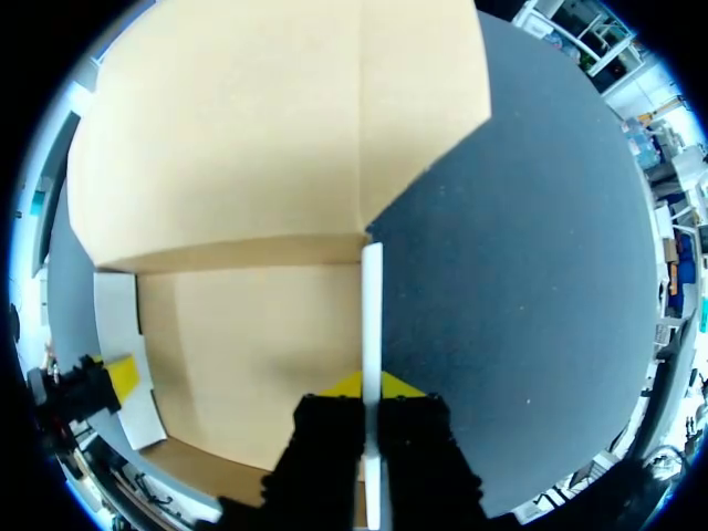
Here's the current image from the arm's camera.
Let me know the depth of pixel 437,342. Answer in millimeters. approx. 114 millimeters
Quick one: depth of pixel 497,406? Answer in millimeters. approx. 116 millimeters
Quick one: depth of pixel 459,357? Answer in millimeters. approx. 115 millimeters
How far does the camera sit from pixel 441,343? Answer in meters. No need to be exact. approx. 0.11 meters
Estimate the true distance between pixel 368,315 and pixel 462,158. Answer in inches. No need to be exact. approx. 4 inches
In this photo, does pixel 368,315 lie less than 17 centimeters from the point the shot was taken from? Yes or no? yes
